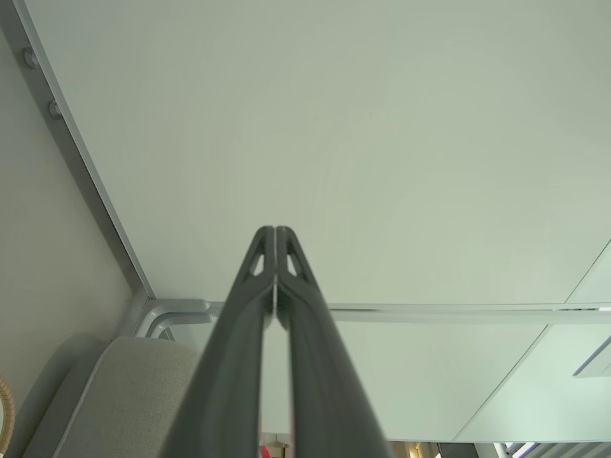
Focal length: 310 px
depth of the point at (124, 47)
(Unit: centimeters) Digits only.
45.3
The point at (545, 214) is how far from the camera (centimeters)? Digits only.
67.6
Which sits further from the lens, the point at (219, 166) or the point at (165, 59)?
point at (219, 166)
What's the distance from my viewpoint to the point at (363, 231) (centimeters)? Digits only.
71.2
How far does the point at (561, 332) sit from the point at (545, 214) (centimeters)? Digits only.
46.7
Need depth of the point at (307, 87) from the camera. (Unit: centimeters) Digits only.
50.8
